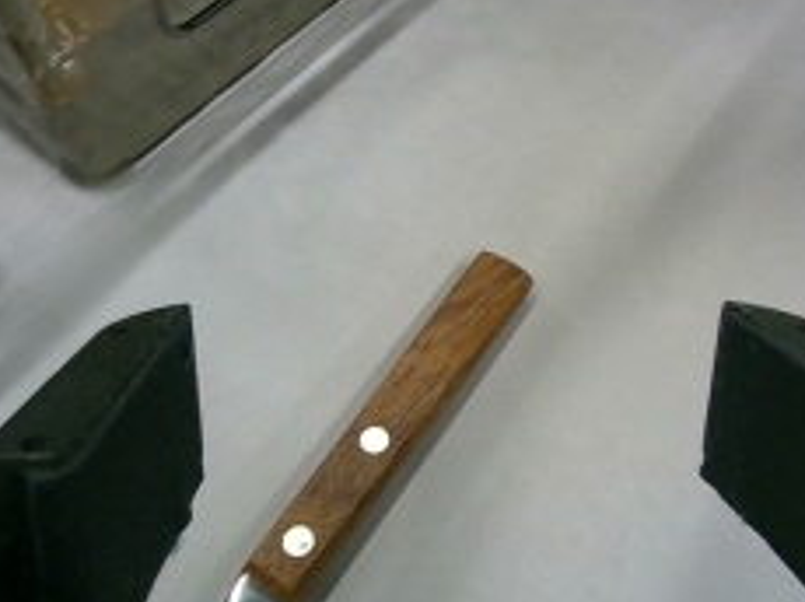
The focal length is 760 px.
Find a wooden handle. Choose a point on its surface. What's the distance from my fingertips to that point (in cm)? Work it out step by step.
Where the fingertips would meet: pixel (459, 348), depth ≈ 11.4 cm
Wooden handle: pixel (386, 428), depth ≈ 16.7 cm
Ahead = object depth - fingertip depth = 16.7 - 11.4 = 5.3 cm
Right of the fingertips ≈ -1.1 cm
Down from the fingertips ≈ 2.1 cm
Distance = √(ahead² + right² + down²) = √(5.3² + (-1.1)² + 2.1²) = 5.8 cm
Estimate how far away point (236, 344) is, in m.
0.187
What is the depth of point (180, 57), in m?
0.202
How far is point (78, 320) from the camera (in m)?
0.187
